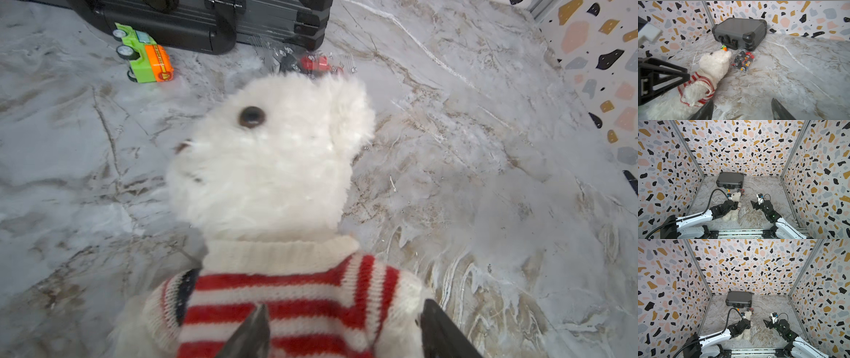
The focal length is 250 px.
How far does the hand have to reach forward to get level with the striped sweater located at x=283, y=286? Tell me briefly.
I'd say 3.0 centimeters.
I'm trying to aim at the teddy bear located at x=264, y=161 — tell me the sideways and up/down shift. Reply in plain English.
Needs 4.4 centimeters to the left and 3.4 centimeters up to point at the teddy bear located at x=264, y=161.
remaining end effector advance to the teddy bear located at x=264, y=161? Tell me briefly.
That'd be 6.8 centimeters.
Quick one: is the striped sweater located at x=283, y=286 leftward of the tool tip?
yes
